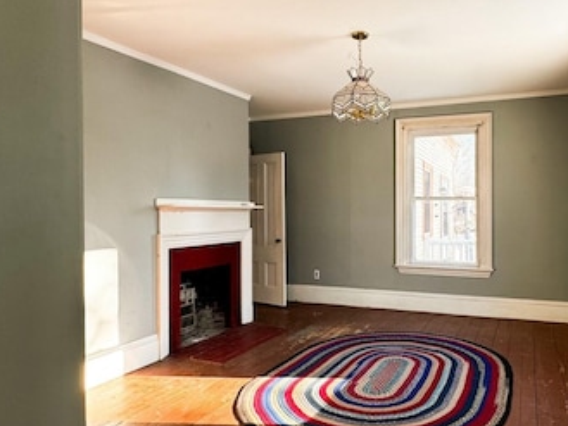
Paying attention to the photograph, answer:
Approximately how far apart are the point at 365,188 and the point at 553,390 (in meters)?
3.23

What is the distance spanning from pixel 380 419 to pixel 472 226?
3.13 m

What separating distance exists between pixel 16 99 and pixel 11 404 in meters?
0.71

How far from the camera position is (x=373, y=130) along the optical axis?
5.48m

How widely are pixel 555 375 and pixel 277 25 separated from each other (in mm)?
3164

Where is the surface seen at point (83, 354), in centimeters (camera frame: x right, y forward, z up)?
(-52, 136, -38)

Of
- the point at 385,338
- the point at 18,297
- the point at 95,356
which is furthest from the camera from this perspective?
the point at 385,338

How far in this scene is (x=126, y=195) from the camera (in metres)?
3.85

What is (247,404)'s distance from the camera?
9.76 feet

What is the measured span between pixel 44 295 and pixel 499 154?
185 inches

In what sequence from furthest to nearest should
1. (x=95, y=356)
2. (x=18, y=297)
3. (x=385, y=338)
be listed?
(x=385, y=338) > (x=95, y=356) > (x=18, y=297)

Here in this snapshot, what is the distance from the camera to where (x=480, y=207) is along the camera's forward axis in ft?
16.1

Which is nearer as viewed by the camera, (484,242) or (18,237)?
(18,237)

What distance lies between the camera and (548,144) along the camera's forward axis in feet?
14.9

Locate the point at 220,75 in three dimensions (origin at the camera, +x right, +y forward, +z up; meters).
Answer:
(-0.54, 4.45, 1.27)

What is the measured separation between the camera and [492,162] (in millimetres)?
4833

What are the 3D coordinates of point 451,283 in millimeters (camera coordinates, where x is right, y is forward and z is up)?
(1958, 5092, -820)

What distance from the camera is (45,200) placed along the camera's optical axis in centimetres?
126

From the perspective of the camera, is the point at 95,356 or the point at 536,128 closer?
the point at 95,356

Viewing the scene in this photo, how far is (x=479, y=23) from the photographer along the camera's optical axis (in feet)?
9.57

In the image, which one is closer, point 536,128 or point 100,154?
point 100,154

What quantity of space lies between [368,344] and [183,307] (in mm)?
1799

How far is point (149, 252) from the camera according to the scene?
4032 mm
